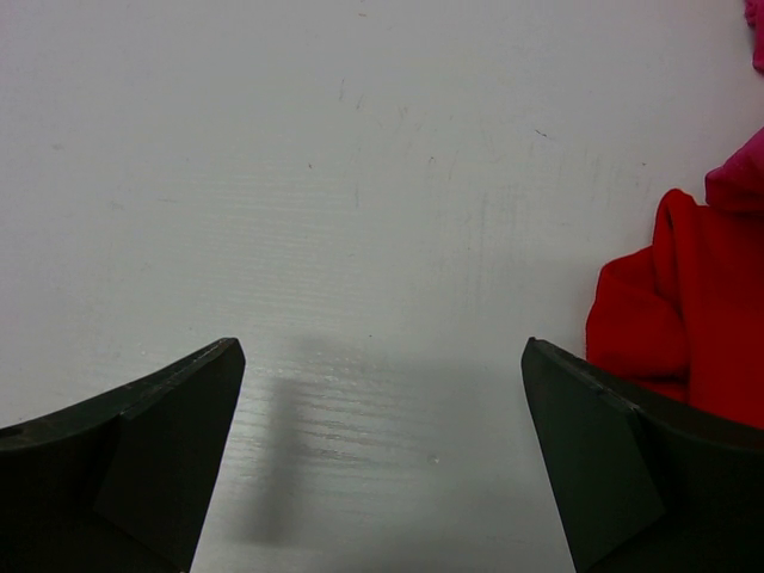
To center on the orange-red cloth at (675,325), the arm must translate right.
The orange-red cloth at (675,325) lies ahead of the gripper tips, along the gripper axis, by 0.5 inches.
